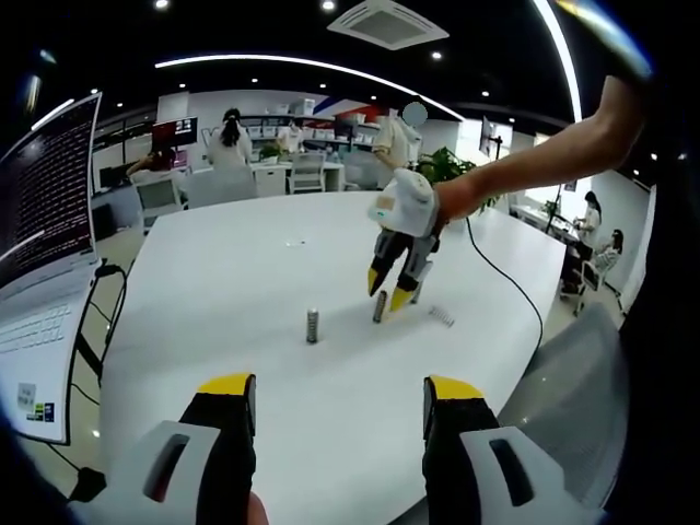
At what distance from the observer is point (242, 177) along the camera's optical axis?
123.4 centimetres

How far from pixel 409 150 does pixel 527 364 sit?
5.478 ft

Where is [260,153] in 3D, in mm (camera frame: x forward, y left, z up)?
(3153, 1319, 1888)

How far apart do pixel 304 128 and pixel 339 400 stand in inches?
232.52

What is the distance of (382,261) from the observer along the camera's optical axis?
1.144 feet

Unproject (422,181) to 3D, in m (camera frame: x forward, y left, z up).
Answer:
(0.235, -0.088, 0.103)

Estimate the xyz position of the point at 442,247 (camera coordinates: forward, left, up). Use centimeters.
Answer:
(70.2, -32.0, 8.1)

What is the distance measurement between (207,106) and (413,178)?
242.44 inches

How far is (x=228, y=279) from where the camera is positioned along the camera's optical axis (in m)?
0.44

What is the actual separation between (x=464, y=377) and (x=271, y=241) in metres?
0.56

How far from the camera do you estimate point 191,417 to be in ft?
0.18

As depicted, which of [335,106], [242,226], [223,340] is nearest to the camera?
[223,340]

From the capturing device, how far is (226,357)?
0.28 m

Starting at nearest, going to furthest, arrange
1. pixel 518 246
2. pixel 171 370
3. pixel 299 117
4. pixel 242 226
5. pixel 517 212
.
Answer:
pixel 171 370 < pixel 242 226 < pixel 518 246 < pixel 517 212 < pixel 299 117

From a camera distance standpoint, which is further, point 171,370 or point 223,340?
point 223,340

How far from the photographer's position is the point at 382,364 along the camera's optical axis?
30.1 cm

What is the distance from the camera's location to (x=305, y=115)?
4.67 m

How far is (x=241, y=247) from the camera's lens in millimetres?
574

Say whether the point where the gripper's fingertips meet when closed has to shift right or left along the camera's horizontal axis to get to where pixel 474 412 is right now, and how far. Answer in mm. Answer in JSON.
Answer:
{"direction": "right", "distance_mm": 48}

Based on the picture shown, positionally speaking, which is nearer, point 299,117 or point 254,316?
point 254,316

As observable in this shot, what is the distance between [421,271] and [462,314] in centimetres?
18.3

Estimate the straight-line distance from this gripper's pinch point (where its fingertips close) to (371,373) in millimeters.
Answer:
189

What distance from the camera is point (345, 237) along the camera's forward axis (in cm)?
68.3

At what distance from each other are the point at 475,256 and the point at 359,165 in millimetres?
2418

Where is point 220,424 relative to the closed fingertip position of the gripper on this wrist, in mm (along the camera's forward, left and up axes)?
(-57, 46, 6)

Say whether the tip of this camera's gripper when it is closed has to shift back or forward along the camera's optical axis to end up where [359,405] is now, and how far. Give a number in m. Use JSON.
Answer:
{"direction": "forward", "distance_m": 0.128}

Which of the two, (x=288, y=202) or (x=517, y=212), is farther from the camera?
(x=517, y=212)
